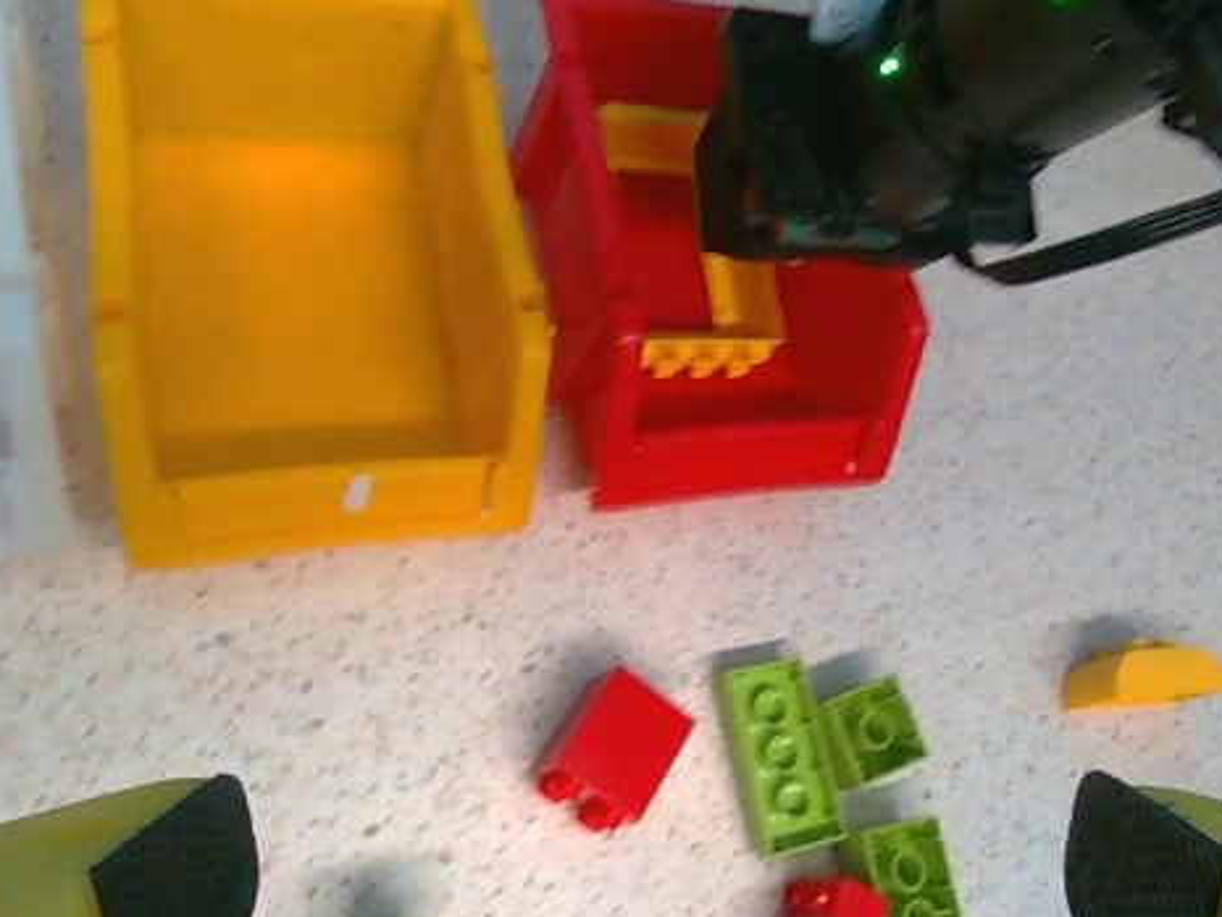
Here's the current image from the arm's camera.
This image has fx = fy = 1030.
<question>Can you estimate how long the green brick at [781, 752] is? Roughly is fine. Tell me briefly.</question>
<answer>About 64 mm.</answer>
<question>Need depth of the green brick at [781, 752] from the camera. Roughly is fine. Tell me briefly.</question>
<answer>Approximately 361 mm.</answer>
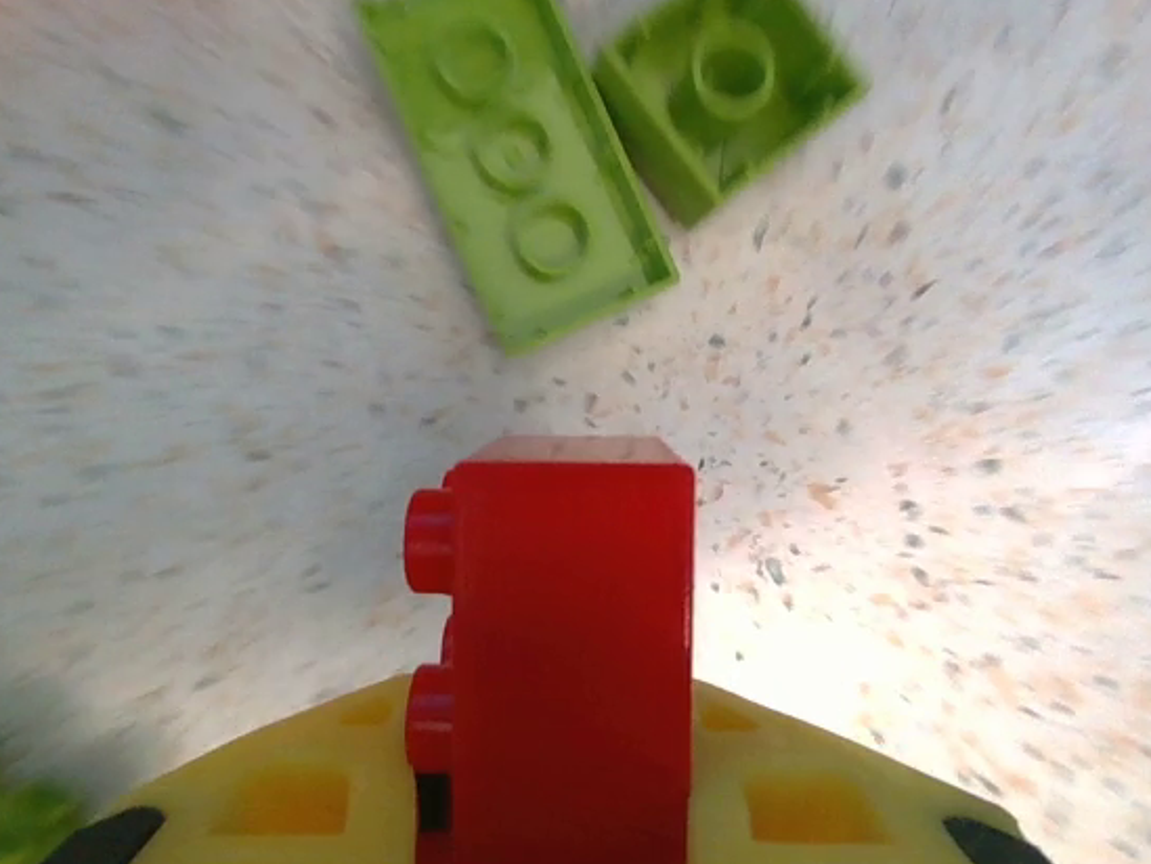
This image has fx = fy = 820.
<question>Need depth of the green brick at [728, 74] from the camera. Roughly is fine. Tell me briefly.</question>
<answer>Approximately 132 mm.</answer>
